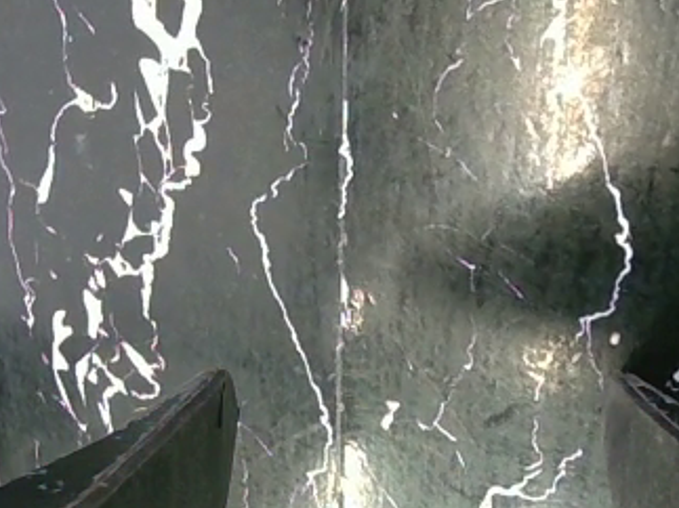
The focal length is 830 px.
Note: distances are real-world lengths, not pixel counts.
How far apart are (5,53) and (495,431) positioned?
161 millimetres

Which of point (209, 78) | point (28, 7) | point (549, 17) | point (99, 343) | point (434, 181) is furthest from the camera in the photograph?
point (99, 343)

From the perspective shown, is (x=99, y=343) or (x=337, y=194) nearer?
(x=337, y=194)

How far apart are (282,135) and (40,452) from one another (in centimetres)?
16.2

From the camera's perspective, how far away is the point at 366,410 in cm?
18.6

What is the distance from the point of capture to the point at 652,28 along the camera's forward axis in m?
0.125

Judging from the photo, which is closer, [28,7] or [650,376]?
[650,376]

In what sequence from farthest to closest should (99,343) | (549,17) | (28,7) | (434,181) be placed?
(99,343)
(28,7)
(434,181)
(549,17)

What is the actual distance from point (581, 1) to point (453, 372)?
0.077 meters

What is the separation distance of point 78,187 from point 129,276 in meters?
0.027

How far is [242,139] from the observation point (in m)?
0.185

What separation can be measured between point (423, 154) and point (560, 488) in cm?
7.2

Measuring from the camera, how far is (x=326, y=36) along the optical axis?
16.3 centimetres

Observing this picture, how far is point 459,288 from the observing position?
6.35 inches

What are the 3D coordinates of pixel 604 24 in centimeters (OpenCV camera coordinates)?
(4.3, -3.7, 13.0)

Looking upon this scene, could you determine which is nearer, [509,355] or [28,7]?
[509,355]

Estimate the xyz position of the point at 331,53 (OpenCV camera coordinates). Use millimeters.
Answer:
(-1, -39, 164)

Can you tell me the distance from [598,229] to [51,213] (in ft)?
0.514

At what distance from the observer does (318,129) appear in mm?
171

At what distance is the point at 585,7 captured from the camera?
0.430 feet

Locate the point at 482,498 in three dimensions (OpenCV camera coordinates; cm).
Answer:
(3.1, 5.3, 17.3)

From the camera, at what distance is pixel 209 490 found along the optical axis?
13.3cm

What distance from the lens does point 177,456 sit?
0.382 ft
